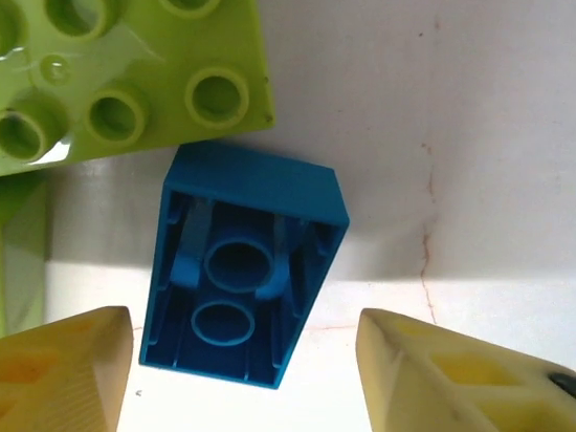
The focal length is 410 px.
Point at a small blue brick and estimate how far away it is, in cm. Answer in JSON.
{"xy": [255, 222], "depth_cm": 7.6}
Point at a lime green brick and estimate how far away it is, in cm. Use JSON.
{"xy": [114, 43], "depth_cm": 5.8}
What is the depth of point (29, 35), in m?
0.058
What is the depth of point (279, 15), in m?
0.075
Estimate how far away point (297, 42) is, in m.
0.077
